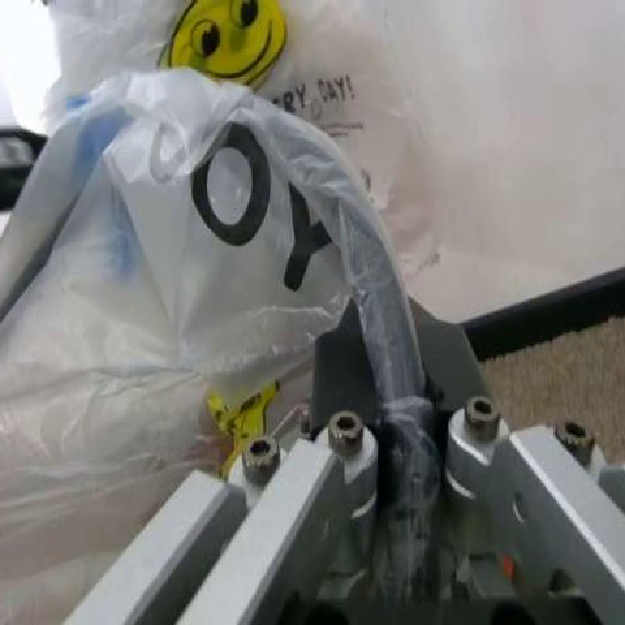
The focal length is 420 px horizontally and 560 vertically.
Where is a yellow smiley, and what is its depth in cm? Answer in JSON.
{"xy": [231, 39], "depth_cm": 34.1}
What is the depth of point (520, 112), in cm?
37.6
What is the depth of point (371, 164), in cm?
31.9
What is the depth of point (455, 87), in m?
0.371
